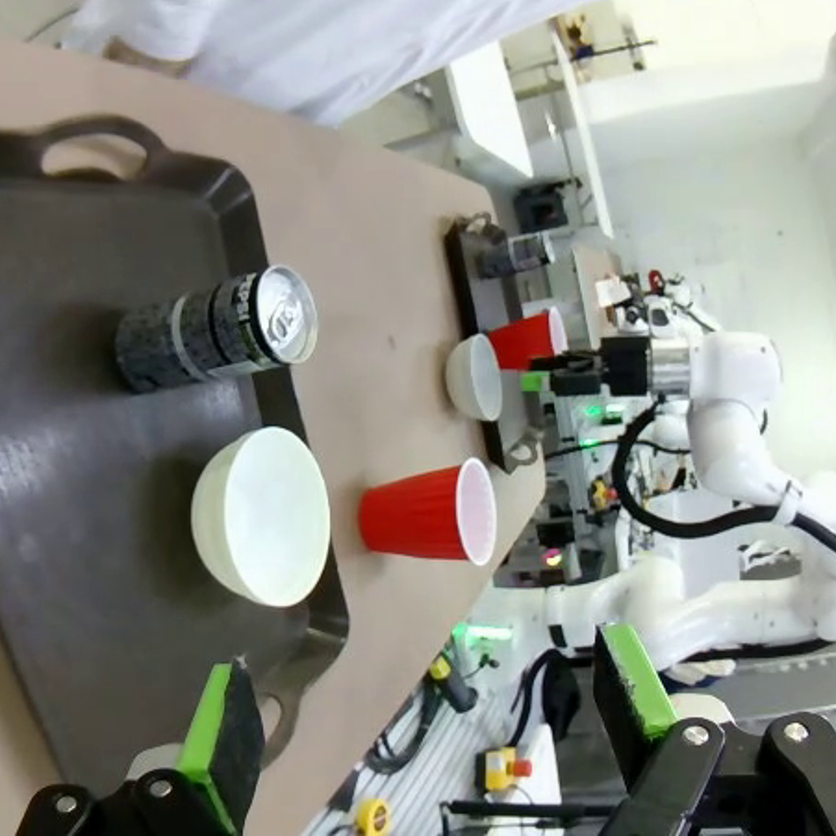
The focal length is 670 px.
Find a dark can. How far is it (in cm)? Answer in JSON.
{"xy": [215, 330], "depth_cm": 33.2}
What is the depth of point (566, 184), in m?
4.851
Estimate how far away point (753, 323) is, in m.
4.373
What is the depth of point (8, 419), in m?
0.319
